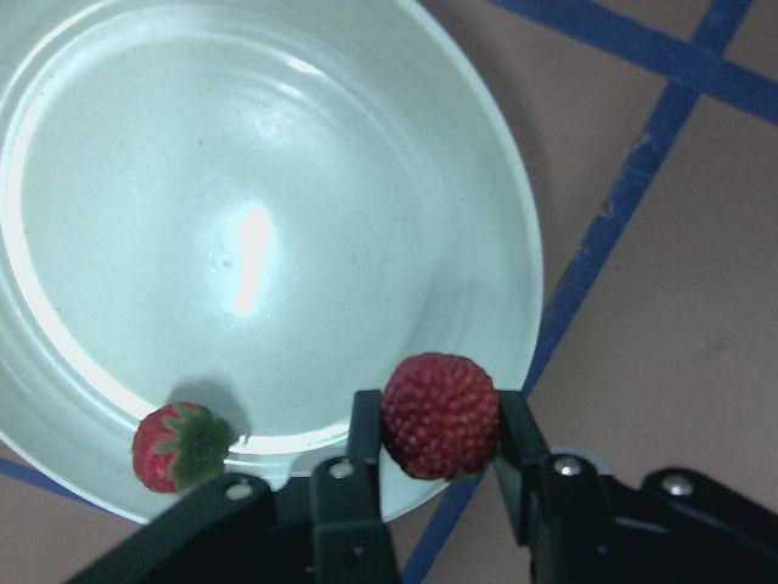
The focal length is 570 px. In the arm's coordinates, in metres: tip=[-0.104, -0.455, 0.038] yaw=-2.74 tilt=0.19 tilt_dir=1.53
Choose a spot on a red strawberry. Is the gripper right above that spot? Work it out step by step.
Red strawberry: at (441, 414)
Spot straight below the gripper: (443, 364)
Offset right in the picture ≈ 0.002 m
Offset up in the picture ≈ 0.022 m (measured in the arm's xy plane; from this camera angle, the point appears below the landing spot)
Picture right, in the arm's axes = (cos(yaw), sin(yaw)) = (cos(-2.74), sin(-2.74)) = (-0.920, -0.391)
Picture up, in the arm's axes = (-sin(yaw), cos(yaw)) = (0.391, -0.920)
Move = offset right × picture right + offset up × picture up = 0.002 × (-0.920, -0.391) + 0.022 × (0.391, -0.920) = (0.007, -0.021) m
Target = tip + move = (-0.104, -0.455) + (0.007, -0.021) = (-0.097, -0.476) m
Length of the move = √(0.007² + (-0.021)²) = 0.022 m
Lined up (within 0.02 m)? 0.022 ≥ 0.02, so no
